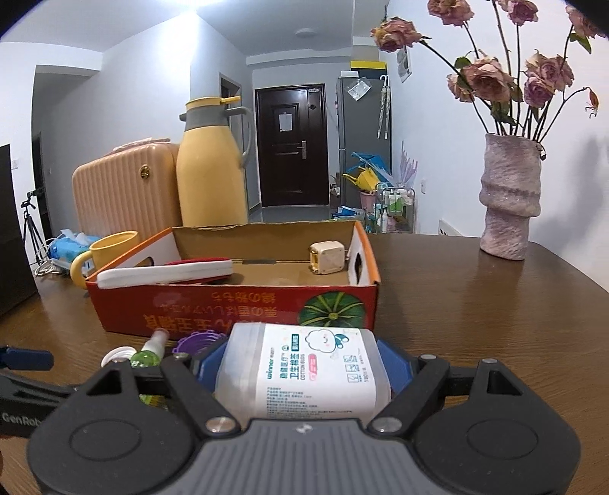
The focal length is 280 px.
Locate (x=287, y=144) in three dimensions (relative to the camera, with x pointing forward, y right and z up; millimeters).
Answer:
(4297, -288, 2131)

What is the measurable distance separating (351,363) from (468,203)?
1.214 meters

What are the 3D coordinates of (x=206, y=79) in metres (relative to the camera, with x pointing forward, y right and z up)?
(2.494, -1.112, 2.206)

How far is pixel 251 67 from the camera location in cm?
371.7

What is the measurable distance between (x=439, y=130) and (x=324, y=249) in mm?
1374

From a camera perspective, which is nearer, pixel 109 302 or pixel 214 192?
pixel 109 302

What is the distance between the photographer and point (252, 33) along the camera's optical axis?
2698mm

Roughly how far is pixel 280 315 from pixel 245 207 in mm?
375

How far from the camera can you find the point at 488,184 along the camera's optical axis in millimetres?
440

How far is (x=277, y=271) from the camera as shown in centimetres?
43.8

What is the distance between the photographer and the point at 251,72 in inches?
149.83

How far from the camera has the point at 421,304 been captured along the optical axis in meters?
0.329

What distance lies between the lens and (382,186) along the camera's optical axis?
2.186m

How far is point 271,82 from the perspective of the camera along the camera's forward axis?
3873mm

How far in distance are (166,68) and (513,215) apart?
10.460ft

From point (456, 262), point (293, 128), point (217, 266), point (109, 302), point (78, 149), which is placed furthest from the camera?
point (293, 128)

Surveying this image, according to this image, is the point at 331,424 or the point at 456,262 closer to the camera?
the point at 331,424

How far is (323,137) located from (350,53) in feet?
4.986

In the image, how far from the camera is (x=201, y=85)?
7.947ft

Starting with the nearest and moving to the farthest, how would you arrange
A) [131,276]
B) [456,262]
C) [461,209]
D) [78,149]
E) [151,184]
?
[131,276]
[456,262]
[151,184]
[461,209]
[78,149]

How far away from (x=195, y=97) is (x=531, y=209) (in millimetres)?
3003

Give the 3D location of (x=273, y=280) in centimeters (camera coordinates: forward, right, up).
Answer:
(40.7, -4.6, -0.7)

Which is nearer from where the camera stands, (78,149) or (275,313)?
(275,313)
